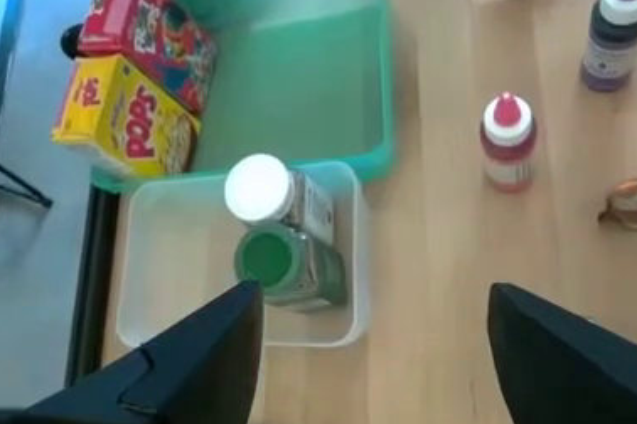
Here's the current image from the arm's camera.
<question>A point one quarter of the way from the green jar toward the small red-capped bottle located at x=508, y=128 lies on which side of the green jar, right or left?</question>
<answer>right</answer>
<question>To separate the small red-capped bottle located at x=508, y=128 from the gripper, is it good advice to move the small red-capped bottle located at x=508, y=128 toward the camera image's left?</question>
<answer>no</answer>
